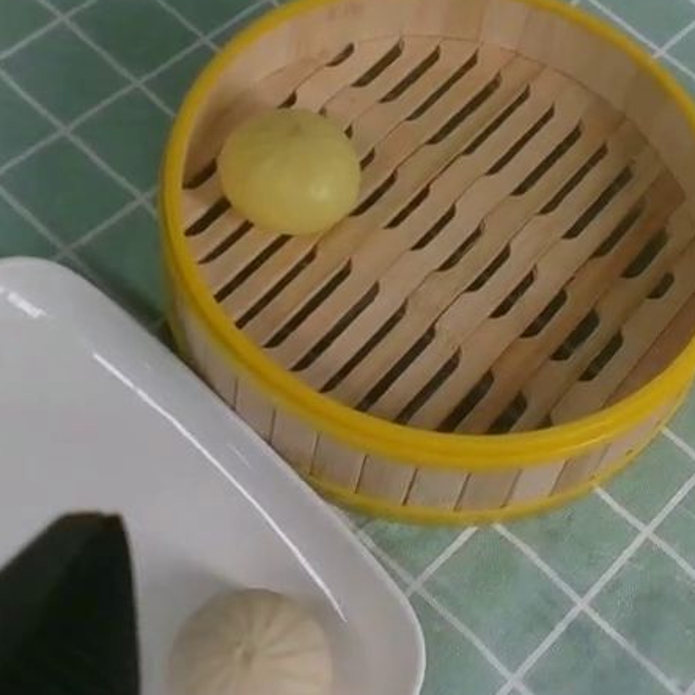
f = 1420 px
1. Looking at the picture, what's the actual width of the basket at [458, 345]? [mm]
227mm
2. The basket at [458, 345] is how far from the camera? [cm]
55cm
